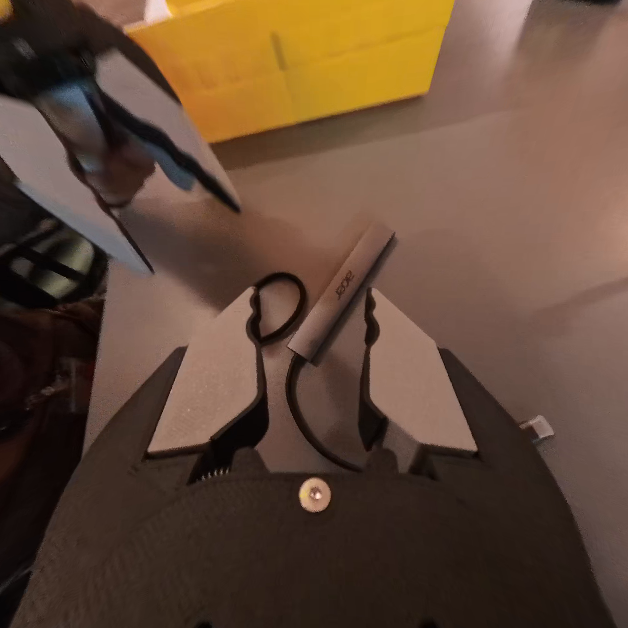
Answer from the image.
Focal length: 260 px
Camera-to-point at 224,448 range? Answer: It's 6.4 centimetres away.
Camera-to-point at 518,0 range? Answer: It's 29.0 centimetres away.
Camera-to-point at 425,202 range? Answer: It's 21.9 centimetres away.
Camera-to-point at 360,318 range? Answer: It's 19.3 centimetres away.
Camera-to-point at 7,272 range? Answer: It's 44.9 centimetres away.
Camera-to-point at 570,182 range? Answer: It's 20.1 centimetres away.
